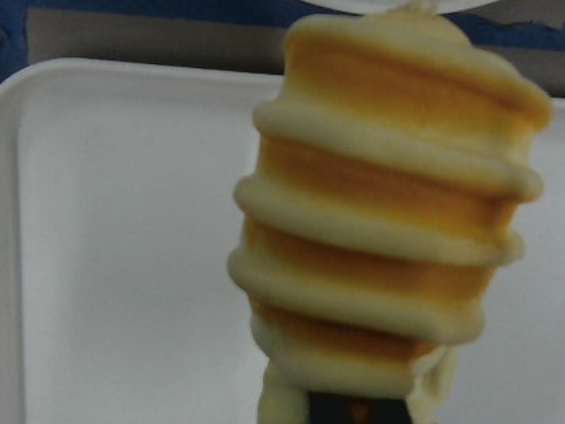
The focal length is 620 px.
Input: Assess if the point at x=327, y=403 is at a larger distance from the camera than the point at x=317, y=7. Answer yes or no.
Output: No
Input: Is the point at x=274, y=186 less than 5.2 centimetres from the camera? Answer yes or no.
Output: No
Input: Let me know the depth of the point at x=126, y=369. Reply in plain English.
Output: The distance between the lens and the point at x=126, y=369 is 24.3 centimetres.
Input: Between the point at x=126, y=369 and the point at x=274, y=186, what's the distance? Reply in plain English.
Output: The point at x=274, y=186 lies at a distance from the point at x=126, y=369 of about 14.7 centimetres.
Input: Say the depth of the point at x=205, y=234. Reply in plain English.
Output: The point at x=205, y=234 is at a depth of 22.9 centimetres.
